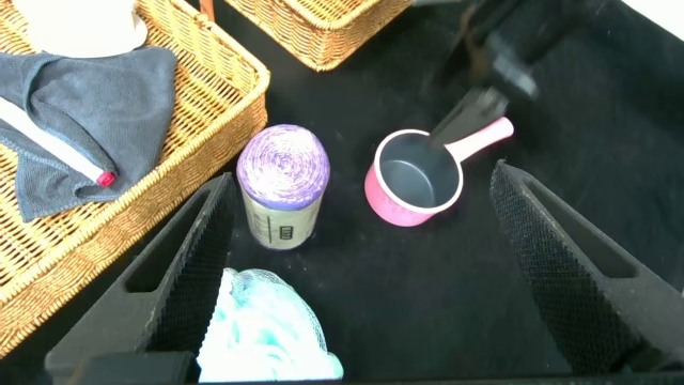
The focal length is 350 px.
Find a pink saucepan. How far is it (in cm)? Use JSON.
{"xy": [414, 178], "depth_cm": 37.2}
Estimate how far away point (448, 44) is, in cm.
48.1
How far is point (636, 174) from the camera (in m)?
0.448
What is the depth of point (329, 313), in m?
0.306
